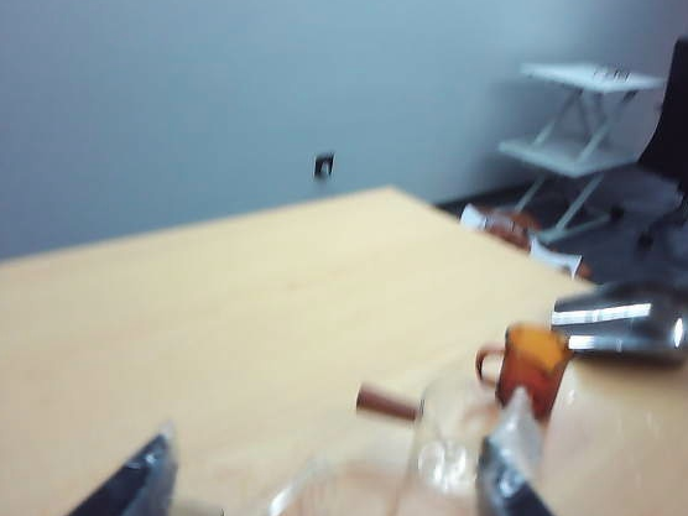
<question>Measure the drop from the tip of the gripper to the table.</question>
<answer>25.6cm</answer>
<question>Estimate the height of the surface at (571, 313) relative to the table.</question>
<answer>1.8cm</answer>
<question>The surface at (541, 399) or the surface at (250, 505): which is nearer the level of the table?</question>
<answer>the surface at (250, 505)</answer>
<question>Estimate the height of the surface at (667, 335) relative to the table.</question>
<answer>2.2cm</answer>
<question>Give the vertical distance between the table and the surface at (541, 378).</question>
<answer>4.6cm</answer>
